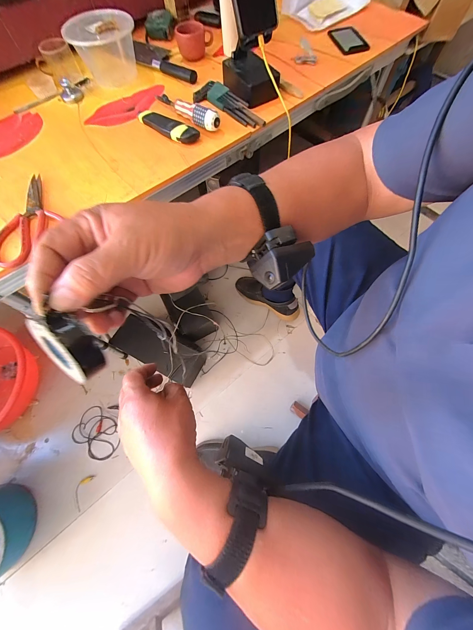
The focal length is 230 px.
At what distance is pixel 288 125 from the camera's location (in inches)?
19.85

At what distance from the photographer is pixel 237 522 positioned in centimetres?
19.2

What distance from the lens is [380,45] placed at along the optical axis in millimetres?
525

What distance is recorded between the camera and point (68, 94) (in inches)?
19.88

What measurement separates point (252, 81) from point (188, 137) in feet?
0.574

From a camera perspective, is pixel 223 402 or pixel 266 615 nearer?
pixel 266 615

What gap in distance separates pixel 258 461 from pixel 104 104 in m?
0.747

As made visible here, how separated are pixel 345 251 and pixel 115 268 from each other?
1.214ft

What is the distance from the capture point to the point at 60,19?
52.0 cm

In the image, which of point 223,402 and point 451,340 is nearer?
point 451,340

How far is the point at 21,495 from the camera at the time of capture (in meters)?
0.641

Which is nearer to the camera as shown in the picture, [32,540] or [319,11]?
[319,11]

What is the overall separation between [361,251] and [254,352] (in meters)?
0.512

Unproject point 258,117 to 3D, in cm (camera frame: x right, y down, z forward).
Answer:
(4.4, -39.4, 45.7)

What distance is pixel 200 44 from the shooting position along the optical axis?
1.730 feet

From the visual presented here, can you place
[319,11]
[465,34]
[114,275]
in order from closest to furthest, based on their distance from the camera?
[114,275], [319,11], [465,34]

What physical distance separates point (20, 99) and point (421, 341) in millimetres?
857

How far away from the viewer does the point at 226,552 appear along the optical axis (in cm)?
18.4

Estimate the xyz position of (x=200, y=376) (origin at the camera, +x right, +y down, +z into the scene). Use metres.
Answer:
(-0.125, 0.214, 0.793)

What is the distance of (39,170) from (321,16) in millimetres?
740

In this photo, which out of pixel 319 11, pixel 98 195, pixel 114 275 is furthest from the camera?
pixel 319 11

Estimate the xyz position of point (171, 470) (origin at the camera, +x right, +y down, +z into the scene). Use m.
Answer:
(-0.057, 0.138, 0.204)

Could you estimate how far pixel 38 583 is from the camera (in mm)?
580
